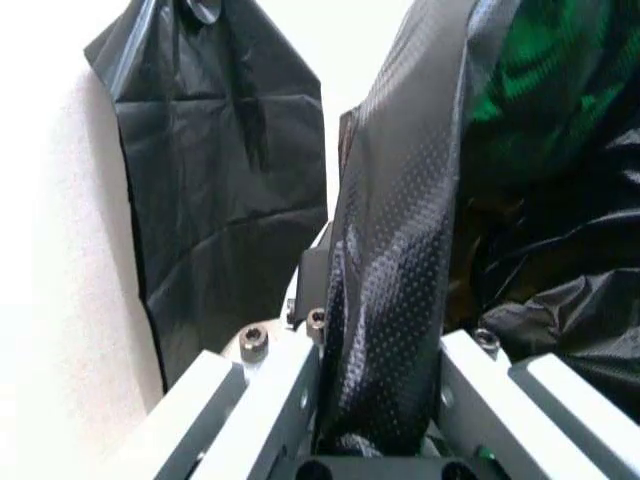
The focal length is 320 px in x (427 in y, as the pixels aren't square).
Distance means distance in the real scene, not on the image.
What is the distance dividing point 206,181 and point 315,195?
149mm

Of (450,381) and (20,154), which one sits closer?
(450,381)

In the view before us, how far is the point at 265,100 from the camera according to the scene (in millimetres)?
407

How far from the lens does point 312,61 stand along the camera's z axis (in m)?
0.533

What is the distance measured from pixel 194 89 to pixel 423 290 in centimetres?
34.8

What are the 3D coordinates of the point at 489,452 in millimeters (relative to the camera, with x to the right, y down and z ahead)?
(36, 33, 67)

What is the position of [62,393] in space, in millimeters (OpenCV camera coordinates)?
(-228, 101, 283)

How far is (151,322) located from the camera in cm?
28.5

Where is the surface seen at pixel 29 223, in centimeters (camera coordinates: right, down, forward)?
(-23.5, -1.2, 25.8)

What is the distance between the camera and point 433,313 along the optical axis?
7.7cm

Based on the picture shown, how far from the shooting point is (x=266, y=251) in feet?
1.462

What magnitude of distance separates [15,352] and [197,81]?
25.0 cm

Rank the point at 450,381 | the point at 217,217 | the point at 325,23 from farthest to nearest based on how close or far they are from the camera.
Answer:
the point at 325,23
the point at 217,217
the point at 450,381

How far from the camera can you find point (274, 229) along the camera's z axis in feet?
1.452

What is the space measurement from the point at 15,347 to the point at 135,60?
200 mm

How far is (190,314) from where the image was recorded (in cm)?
35.5

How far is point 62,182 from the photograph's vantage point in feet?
0.899

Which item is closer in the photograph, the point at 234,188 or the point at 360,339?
the point at 360,339

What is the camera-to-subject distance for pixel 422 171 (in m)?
0.080

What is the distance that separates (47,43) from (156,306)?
184 mm

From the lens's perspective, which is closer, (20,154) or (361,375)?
(361,375)

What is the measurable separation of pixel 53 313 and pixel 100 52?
0.170 metres

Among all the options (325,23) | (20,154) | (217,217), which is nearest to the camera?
(20,154)
